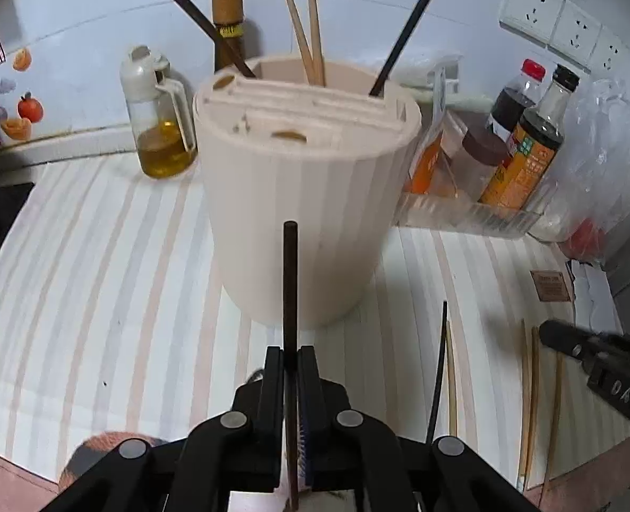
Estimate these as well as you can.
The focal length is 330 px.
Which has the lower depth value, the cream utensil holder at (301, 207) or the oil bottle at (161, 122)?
The cream utensil holder.

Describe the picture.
A black robot gripper is in front of a cream utensil holder on a striped kitchen counter, with chopsticks, bottles and wall sockets around it.

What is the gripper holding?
It is holding a dark chopstick upright.

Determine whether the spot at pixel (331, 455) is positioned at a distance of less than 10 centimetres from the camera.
Yes.

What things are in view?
Utensil holder, chopsticks, bottles, clear tray, plastic bag, wall sockets, striped mat, gripper

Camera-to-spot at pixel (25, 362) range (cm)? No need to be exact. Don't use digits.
Twenty-four centimetres.

